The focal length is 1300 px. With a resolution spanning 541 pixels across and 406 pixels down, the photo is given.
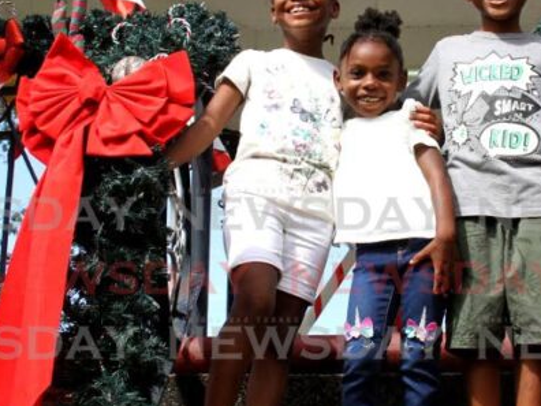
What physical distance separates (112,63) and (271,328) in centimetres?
73

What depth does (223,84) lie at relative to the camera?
3.33 meters

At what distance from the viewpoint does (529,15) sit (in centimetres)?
1014

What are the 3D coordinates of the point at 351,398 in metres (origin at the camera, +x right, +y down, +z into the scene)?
(0.19, 0.46, 3.09)

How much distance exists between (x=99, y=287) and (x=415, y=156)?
902 mm

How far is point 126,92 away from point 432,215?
0.85 m

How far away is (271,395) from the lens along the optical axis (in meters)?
3.12

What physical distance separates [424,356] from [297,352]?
0.53 meters

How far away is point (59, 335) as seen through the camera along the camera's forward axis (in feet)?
9.11

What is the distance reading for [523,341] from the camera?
9.96 ft

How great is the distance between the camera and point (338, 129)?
3403 mm

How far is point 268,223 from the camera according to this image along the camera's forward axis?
3.19 m

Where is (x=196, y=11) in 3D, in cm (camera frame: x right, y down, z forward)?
(-18, -46, 311)

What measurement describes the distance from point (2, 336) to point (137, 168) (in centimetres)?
45

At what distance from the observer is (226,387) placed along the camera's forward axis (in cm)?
310

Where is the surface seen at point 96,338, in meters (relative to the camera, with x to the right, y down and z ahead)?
(-0.37, 0.28, 2.79)

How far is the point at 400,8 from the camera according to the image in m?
10.3

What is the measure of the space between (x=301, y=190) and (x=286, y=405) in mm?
663
